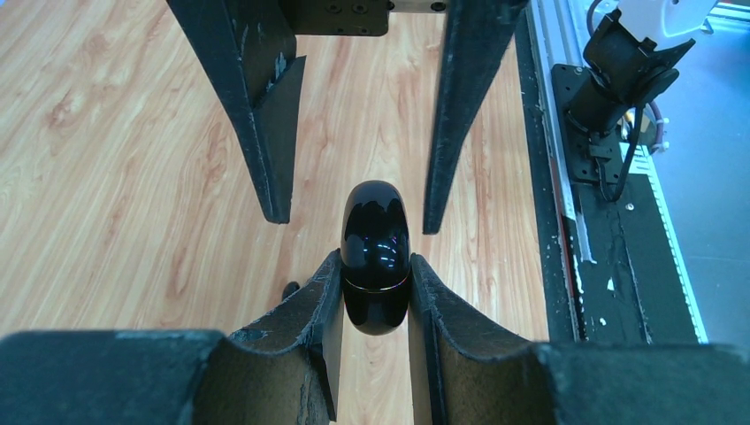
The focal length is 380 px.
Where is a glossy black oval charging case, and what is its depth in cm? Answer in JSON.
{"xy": [376, 269], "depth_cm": 11.4}
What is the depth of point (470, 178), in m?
0.450
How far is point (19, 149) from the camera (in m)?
0.407
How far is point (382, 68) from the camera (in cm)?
52.0
